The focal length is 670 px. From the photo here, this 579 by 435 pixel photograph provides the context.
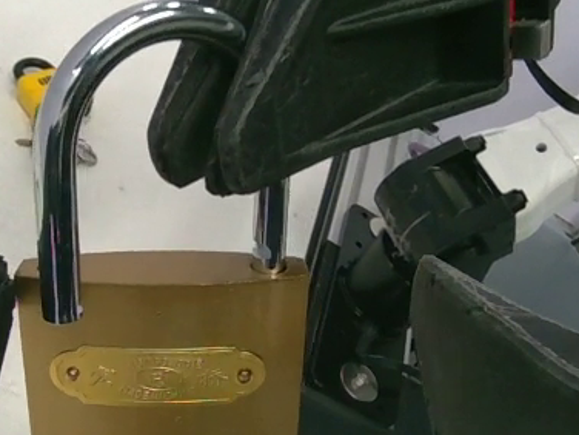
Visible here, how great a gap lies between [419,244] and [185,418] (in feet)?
1.017

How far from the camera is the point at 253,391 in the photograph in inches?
5.59

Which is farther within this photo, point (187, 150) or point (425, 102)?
point (425, 102)

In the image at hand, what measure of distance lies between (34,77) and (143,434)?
0.403m

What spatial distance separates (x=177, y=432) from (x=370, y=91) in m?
0.082

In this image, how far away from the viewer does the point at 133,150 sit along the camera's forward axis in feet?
1.682

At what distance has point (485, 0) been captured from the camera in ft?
0.490

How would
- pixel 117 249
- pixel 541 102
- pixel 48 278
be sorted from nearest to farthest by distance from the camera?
pixel 48 278
pixel 117 249
pixel 541 102

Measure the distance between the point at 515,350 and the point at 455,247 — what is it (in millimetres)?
334

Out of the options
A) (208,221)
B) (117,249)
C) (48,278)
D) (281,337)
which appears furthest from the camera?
(208,221)

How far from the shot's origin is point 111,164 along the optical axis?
49.1cm

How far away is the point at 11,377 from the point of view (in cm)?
35.5

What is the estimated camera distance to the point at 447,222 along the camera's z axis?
0.421 meters

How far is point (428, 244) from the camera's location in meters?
0.426

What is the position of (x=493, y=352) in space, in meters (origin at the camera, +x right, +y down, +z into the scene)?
(0.030, 0.020, 0.104)

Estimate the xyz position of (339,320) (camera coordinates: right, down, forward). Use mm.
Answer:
(35, 74, 492)

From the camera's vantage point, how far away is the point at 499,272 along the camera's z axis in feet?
2.158

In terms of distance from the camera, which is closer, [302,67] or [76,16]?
[302,67]

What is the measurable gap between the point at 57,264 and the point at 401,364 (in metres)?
0.411

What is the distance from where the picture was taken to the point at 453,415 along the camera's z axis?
122 mm

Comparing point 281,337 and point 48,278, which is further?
point 281,337

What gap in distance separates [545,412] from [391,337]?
425 millimetres

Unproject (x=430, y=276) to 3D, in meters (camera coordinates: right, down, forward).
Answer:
(0.028, 0.012, 0.136)
